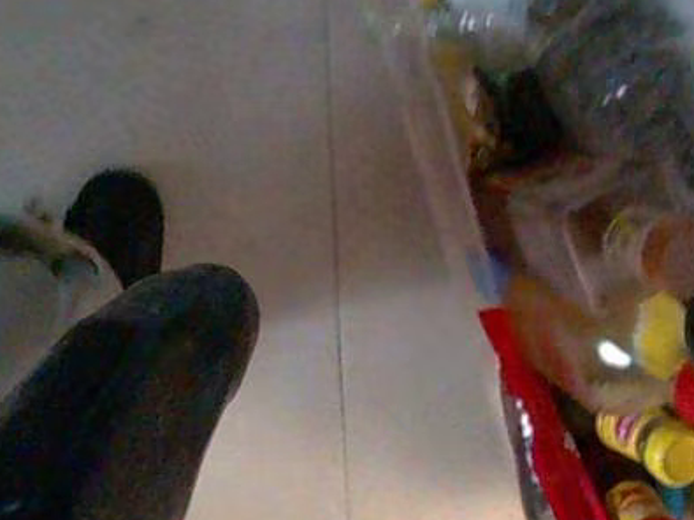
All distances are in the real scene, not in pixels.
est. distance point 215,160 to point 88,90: 12.1 centimetres
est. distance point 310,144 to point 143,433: 61.8 centimetres
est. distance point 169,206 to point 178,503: 60.3 centimetres
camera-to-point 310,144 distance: 67.7 centimetres
